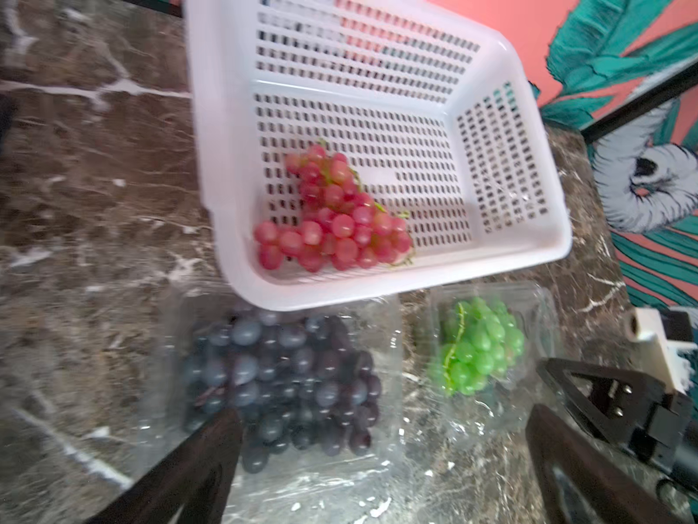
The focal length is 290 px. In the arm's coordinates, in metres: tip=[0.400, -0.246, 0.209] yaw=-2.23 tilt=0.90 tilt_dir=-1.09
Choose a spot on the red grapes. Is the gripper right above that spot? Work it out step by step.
Red grapes: at (336, 217)
Spot straight below the gripper: (293, 388)
Gap right in the picture ~ 0.020 m
Gap up in the picture ~ 0.122 m
Picture right, in the arm's axes = (cos(yaw), sin(yaw)) = (cos(-2.23), sin(-2.23)) = (-0.612, -0.790)
Picture up, in the arm's axes = (-sin(yaw), cos(yaw)) = (0.790, -0.612)
Move = gap right * picture right + gap up * picture up = 0.020 * (-0.612, -0.790) + 0.122 * (0.790, -0.612) = (0.084, -0.090) m
Target = tip + move = (0.400, -0.246) + (0.084, -0.090) = (0.484, -0.336) m
Distance to move = sqrt(0.084**2 + (-0.090)**2) = 0.123 m
Lined up (within 0.02 m)? 0.123 >= 0.02, so no
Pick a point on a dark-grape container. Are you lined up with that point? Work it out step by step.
Dark-grape container: at (391, 345)
Spot straight below the gripper: (293, 388)
Gap right in the picture ~ 0.111 m
Gap up in the picture ~ 0.032 m
Picture right, in the arm's axes = (cos(yaw), sin(yaw)) = (cos(-2.23), sin(-2.23)) = (-0.612, -0.790)
Picture up, in the arm's axes = (-sin(yaw), cos(yaw)) = (0.790, -0.612)
Move = gap right * picture right + gap up * picture up = 0.111 * (-0.612, -0.790) + 0.032 * (0.790, -0.612) = (-0.043, -0.107) m
Target = tip + move = (0.400, -0.246) + (-0.043, -0.107) = (0.357, -0.353) m
Distance to move = sqrt((-0.043)**2 + (-0.107)**2) = 0.115 m
Lined up (within 0.02 m)? 0.115 >= 0.02, so no
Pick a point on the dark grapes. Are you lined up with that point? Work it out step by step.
Dark grapes: at (282, 376)
Spot straight below the gripper: (293, 388)
Gap right in the picture ~ -0.010 m
Gap up in the picture ~ 0.008 m
Picture right, in the arm's axes = (cos(yaw), sin(yaw)) = (cos(-2.23), sin(-2.23)) = (-0.612, -0.790)
Picture up, in the arm's axes = (-sin(yaw), cos(yaw)) = (0.790, -0.612)
Move = gap right * picture right + gap up * picture up = -0.010 * (-0.612, -0.790) + 0.008 * (0.790, -0.612) = (0.012, 0.003) m
Target = tip + move = (0.400, -0.246) + (0.012, 0.003) = (0.412, -0.243) m
Distance to move = sqrt(0.012**2 + 0.003**2) = 0.012 m
Lined up (within 0.02 m)? 0.012 < 0.02, so yes
